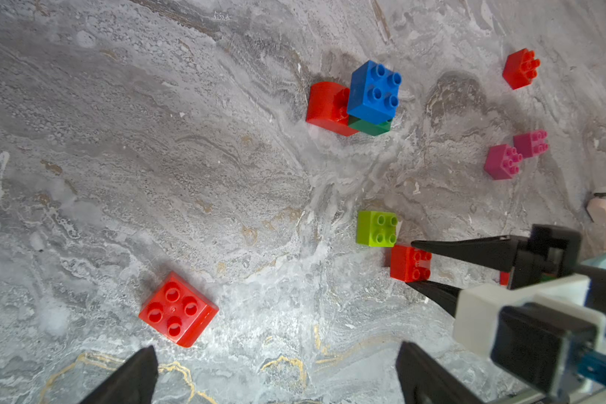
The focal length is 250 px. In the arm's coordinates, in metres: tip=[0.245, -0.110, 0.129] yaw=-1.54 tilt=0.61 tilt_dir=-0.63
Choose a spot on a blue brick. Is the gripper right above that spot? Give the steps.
Blue brick: pixel (374, 102)
Where the gripper would land: (221, 281)
Offset right in the picture ≈ 0.098 m
Offset up in the picture ≈ 0.125 m
Picture right, in the arm's axes = (cos(yaw), sin(yaw)) = (cos(-1.54), sin(-1.54)) = (0.031, -1.000)
Picture up, in the arm's axes = (-sin(yaw), cos(yaw)) = (1.000, 0.031)
Move = offset right · picture right + offset up · picture up = 0.098 · (0.031, -1.000) + 0.125 · (1.000, 0.031) = (0.128, -0.094) m
Goal = tip + move = (0.245, -0.110) + (0.128, -0.094) = (0.373, -0.204) m
Distance to move = √(0.128² + (-0.094)²) = 0.159 m
Lined up (within 0.02 m)? 0.159 ≥ 0.02, so no
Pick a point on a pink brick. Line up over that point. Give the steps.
Pink brick: pixel (503, 161)
Where the gripper would land: (221, 281)
Offset right in the picture ≈ 0.340 m
Offset up in the picture ≈ 0.110 m
Picture right, in the arm's axes = (cos(yaw), sin(yaw)) = (cos(-1.54), sin(-1.54)) = (0.031, -1.000)
Picture up, in the arm's axes = (-sin(yaw), cos(yaw)) = (1.000, 0.031)
Move = offset right · picture right + offset up · picture up = 0.340 · (0.031, -1.000) + 0.110 · (1.000, 0.031) = (0.121, -0.337) m
Goal = tip + move = (0.245, -0.110) + (0.121, -0.337) = (0.366, -0.447) m
Distance to move = √(0.121² + (-0.337)²) = 0.358 m
Lined up before the move (within 0.02 m)? 0.358 ≥ 0.02, so no
